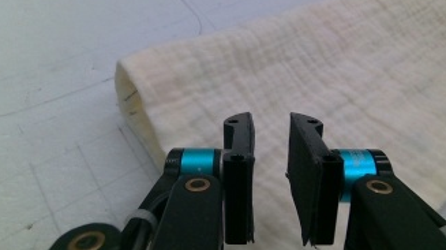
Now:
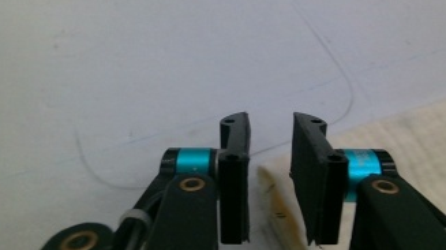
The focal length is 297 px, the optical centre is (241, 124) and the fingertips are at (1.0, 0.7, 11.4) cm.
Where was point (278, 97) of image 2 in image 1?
[136, 35]
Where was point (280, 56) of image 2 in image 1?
[138, 6]
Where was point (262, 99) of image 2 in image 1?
[121, 37]
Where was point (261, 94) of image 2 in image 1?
[120, 35]
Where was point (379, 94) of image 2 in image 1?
[225, 25]
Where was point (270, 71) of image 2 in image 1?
[129, 17]
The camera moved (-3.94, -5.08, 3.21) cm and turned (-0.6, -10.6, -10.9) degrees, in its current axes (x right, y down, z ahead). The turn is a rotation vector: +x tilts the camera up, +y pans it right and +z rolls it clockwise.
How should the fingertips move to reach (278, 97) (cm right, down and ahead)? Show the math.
In image 1: (136, 35)
Lens distortion: small
Without the rotation = (136, 35) rotated by (0.6, 10.6, 10.9) degrees = (212, 23)
Parallax in y = 23 - 97 = -74 px
Pixels from centre = 23 - 124 = -101 px
Depth = (focal length * move down - pixels from centre * move ahead) / parallax = (297 * (-5.08) - (-101) * 3.21) / (-74) = (-1508.76 - (-324.21)) / (-74) = -1184.55 / (-74) = 16.0 cm
Right of the camera = (x - centre x) * depth / focal length = (278 - 241) * 16.0 / 297 = 2.0 cm
Down from the camera = (y - centre y) * depth / focal length = (97 - 124) * 16.0 / 297 = -1.5 cm
Offset = (right, down, depth) - fingertips = (2.0, -1.5, 16.0) - (1.0, 0.7, 11.4) = (1.0, -2.2, 4.6) cm
Would closing now pinch that exact spot? no
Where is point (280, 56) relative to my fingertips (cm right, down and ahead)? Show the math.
In image 1: (138, 6)
Lens distortion: small
Without the rotation = (138, 6) rotated by (0.6, 10.6, 10.9) degrees = (219, -5)
Parallax in x = 219 - 280 = -61 px
Pixels from centre = 219 - 241 = -22 px
Depth = (focal length * move right - pixels from centre * move ahead) / parallax = (297 * (-3.94) - (-22) * 3.21) / (-61) = (-1170.18 - (-70.62)) / (-61) = -1099.56 / (-61) = 18.0 cm
Right of the camera = (x - centre x) * depth / focal length = (280 - 241) * 18.0 / 297 = 2.4 cm
Down from the camera = (y - centre y) * depth / focal length = (56 - 124) * 18.0 / 297 = -4.1 cm
Offset = (right, down, depth) - fingertips = (2.4, -4.1, 18.0) - (1.0, 0.7, 11.4) = (1.4, -4.8, 6.6) cm
Would closing now pinch that exact spot? no
